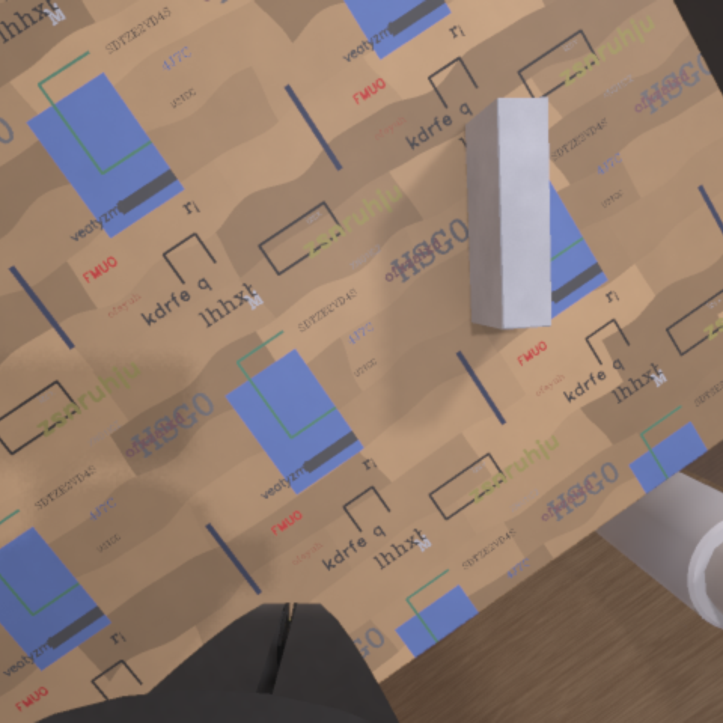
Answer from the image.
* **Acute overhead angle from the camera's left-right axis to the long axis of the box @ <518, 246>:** 87 deg
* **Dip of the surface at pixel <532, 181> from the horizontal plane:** 0 deg
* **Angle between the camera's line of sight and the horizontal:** 80 deg
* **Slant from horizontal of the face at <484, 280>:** 90 deg
